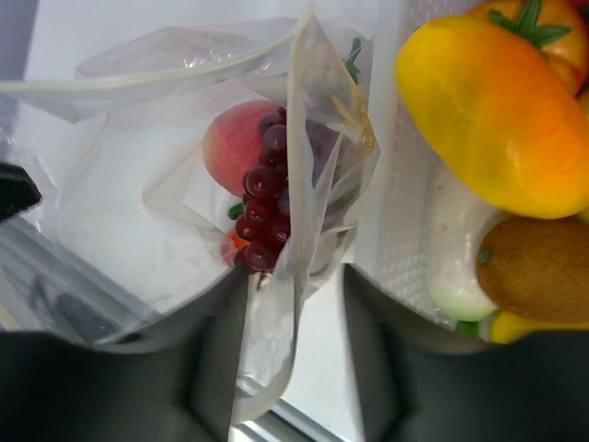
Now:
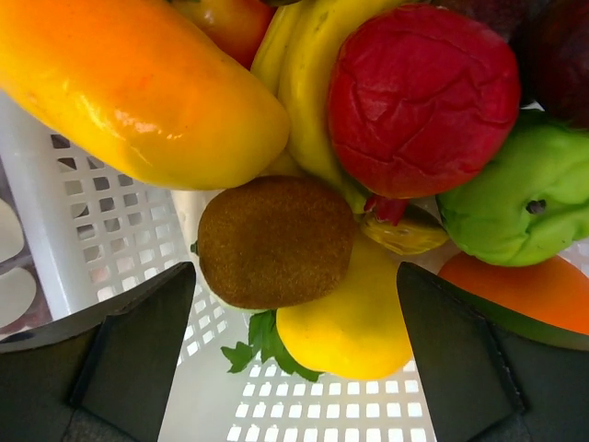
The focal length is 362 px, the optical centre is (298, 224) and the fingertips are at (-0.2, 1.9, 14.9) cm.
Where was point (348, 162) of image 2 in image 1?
out of view
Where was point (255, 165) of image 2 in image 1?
[581, 207]
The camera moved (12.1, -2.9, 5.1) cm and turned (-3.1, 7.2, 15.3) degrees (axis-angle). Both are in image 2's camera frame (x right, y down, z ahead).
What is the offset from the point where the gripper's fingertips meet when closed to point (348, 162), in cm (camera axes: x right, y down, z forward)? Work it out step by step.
Match in image 1: out of view, so can't triangulate
Depth by eye ≈ 13.0 cm
Right of the camera = (x − centre x) × depth ÷ focal length = (348 − 298) × 13.0 ÷ 362 = 1.8 cm
Down from the camera = (y − centre y) × depth ÷ focal length = (162 − 224) × 13.0 ÷ 362 = -2.2 cm
From the fingertips = (right, down, depth) − fingertips = (1.8, -2.2, 13.0) − (-0.2, 1.9, 14.9) = (2.0, -4.1, -1.9) cm
Would closing now pinch that exact spot? no
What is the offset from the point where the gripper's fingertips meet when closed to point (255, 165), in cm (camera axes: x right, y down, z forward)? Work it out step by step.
Match in image 1: (581, 207)
Lens distortion: small
With the camera's turn undone = (581, 207) rotated by (3.1, -7.2, -15.3) degrees = (501, 127)
Shift in x = 501 − 255 = 246 px
Pixels from centre = 501 − 298 = 203 px
Depth = (focal length × move right − pixels from centre × move ahead) ÷ shift = (362 × 12.1 − 203 × 5.1) ÷ 246 = (4380.2 − 1035.3) ÷ 246 = 3344.9 ÷ 246 = 13.6 cm
Right of the camera = (x − centre x) × depth ÷ focal length = (255 − 298) × 13.6 ÷ 362 = -1.6 cm
Down from the camera = (y − centre y) × depth ÷ focal length = (165 − 224) × 13.6 ÷ 362 = -2.2 cm
From the fingertips = (right, down, depth) − fingertips = (-1.6, -2.2, 13.6) − (-0.2, 1.9, 14.9) = (-1.4, -4.1, -1.3) cm
Would closing now pinch that exact spot? no
